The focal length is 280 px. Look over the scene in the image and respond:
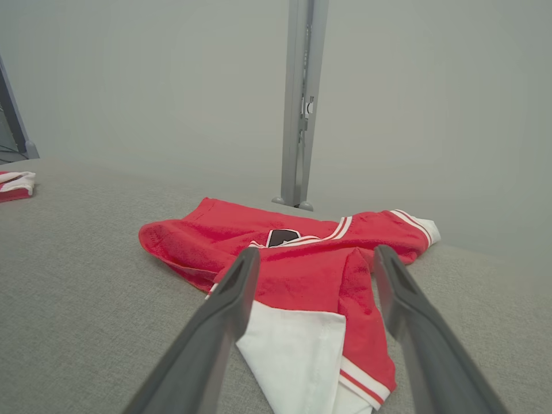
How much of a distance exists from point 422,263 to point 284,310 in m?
0.220

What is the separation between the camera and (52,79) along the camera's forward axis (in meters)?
0.961

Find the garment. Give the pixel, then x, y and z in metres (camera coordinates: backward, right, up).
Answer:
(301, 269), at (-0.242, 0.022, -0.055)

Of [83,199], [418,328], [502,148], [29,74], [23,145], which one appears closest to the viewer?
[418,328]

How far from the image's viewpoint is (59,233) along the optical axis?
34.9 centimetres

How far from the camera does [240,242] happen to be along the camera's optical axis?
1.038 ft

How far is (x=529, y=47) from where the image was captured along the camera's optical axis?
17.67 inches

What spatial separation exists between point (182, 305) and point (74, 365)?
0.268 feet

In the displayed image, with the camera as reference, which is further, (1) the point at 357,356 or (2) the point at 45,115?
(2) the point at 45,115

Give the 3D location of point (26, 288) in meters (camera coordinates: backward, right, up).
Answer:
(-0.269, -0.222, -0.073)

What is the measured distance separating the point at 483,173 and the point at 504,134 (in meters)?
0.085

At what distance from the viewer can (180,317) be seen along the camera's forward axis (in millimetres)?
242

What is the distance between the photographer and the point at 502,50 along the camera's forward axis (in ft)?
1.537

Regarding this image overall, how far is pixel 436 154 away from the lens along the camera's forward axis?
1.912 ft

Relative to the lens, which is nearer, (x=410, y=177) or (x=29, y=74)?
(x=410, y=177)

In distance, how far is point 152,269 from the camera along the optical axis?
295mm

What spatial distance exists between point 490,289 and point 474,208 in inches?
14.15

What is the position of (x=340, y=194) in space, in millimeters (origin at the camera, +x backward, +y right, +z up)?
(-722, 165, 32)
